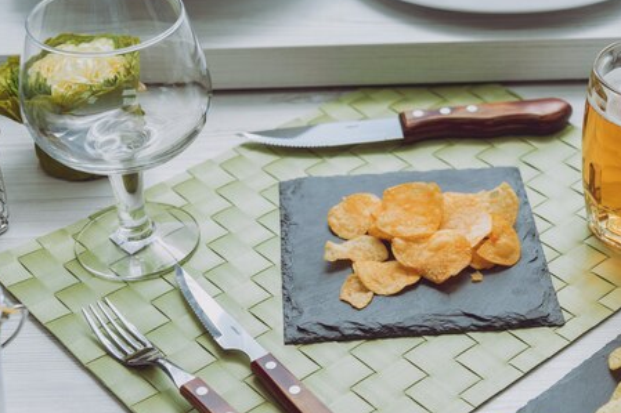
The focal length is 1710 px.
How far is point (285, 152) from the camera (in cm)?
117.2
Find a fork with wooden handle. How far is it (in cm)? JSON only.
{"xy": [205, 404], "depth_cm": 94.9}
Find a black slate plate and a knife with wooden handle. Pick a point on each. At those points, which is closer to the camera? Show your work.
Black slate plate: at (418, 301), depth: about 103.2 cm
Knife with wooden handle: at (428, 125), depth: about 117.2 cm
Compare the depths: 103.2 < 117.2
Answer: black slate plate
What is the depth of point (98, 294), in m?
1.050
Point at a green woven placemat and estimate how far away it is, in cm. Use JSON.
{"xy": [334, 368], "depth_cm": 99.6}
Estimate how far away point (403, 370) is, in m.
0.993
